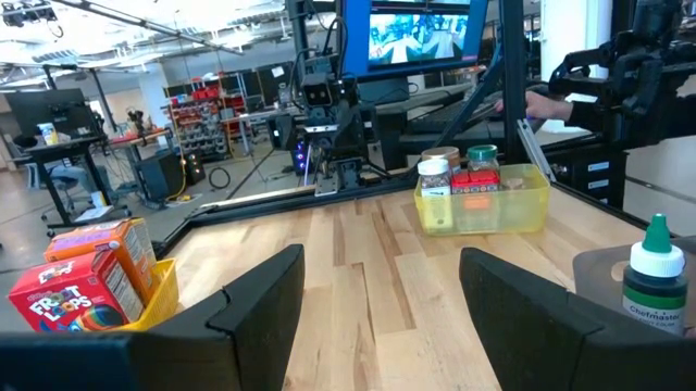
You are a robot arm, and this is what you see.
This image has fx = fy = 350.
finger-to-white cap at (436, 166) gap - 39 cm
lateral and vertical end effector move to the bottle at (656, 284) - right 17 cm, then down 6 cm
TCP to the bottle at (656, 284) along tool axis - 8 cm
